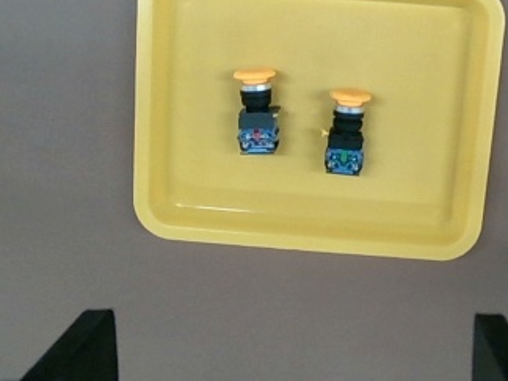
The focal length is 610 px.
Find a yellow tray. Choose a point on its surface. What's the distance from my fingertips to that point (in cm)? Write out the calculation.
Where the fingertips would meet: pixel (302, 328), depth ~ 16.4 cm
Yellow tray: pixel (417, 41), depth ~ 58.1 cm
Forward = object depth - fingertip depth = 58.1 - 16.4 = 41.7 cm
Right of the fingertips ~ 8.3 cm
Down from the fingertips ~ -12.3 cm
Distance = sqrt(forward**2 + right**2 + down**2) = sqrt(41.7**2 + 8.3**2 + (-12.3)**2) = 44.3 cm
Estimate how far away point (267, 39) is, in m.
0.584
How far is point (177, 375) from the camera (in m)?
0.641
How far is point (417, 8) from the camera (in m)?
0.576
